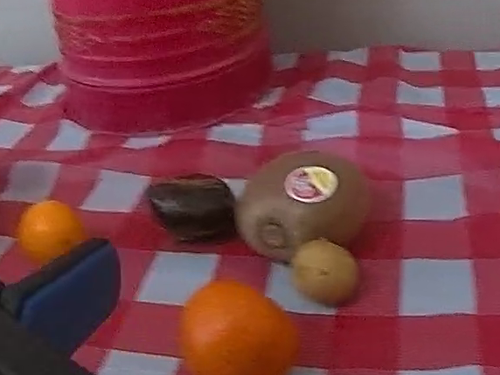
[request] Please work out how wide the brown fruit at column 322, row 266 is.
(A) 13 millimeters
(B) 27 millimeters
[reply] B
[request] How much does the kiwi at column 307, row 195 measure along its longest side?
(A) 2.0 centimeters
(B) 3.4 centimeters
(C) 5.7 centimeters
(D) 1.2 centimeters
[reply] C
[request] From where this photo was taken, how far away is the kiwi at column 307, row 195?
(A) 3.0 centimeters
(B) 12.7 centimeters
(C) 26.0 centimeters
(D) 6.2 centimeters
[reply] C
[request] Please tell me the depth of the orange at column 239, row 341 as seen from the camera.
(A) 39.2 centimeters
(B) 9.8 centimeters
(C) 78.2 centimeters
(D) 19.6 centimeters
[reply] D
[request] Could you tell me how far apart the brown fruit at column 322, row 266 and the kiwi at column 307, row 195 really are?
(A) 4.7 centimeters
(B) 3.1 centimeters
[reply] B
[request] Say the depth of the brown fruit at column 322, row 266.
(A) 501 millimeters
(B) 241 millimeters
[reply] B
